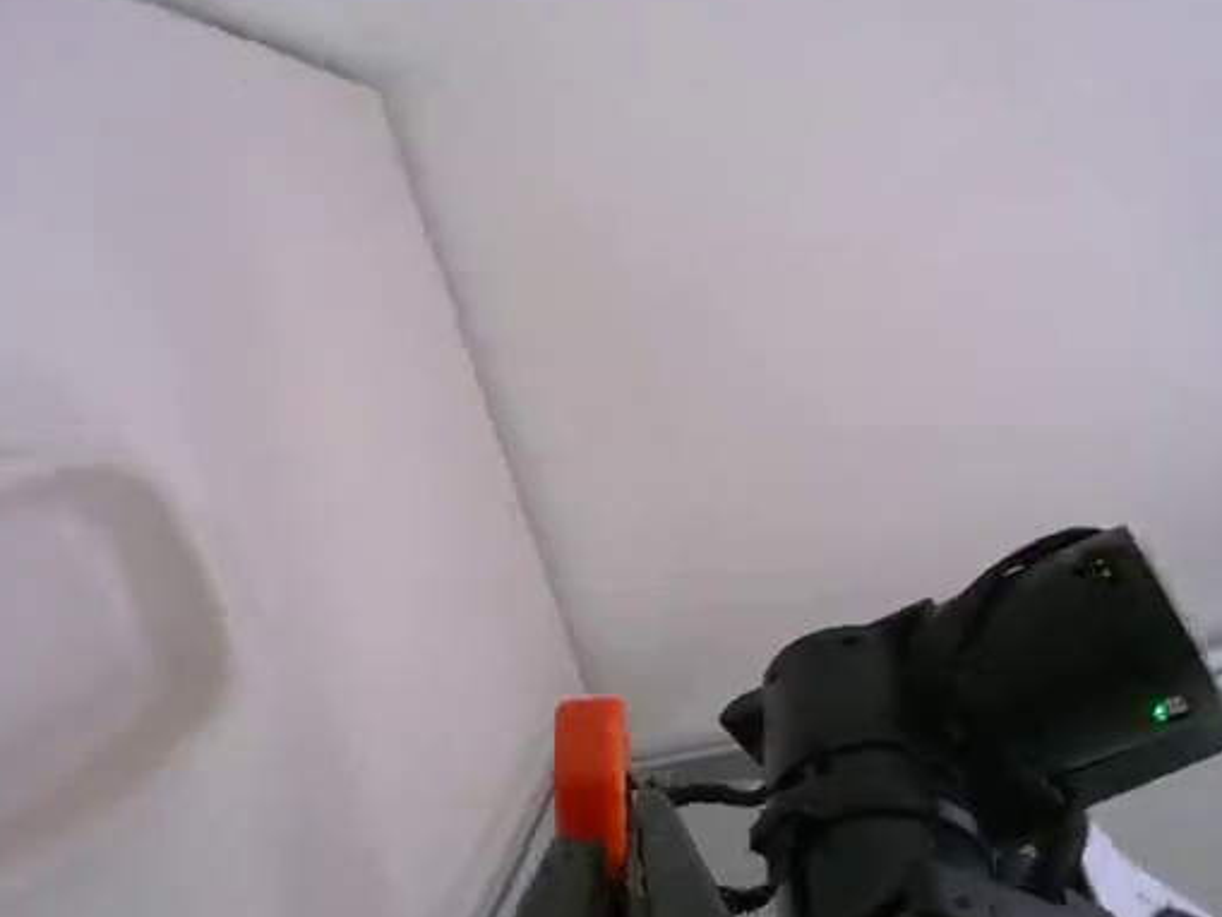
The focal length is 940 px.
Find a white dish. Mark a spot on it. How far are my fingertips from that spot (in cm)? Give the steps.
Where the fingertips would meet: at (618, 851), depth ~ 9.5 cm
White dish: at (30, 651), depth ~ 39.7 cm
Forward = object depth - fingertip depth = 39.7 - 9.5 = 30.2 cm
Right of the fingertips ~ -25.0 cm
Down from the fingertips ~ 2.6 cm
Distance = sqrt(forward**2 + right**2 + down**2) = sqrt(30.2**2 + (-25.0)**2 + 2.6**2) = 39.3 cm
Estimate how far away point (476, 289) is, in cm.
98.8
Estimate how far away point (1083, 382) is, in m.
0.911
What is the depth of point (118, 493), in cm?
43.3
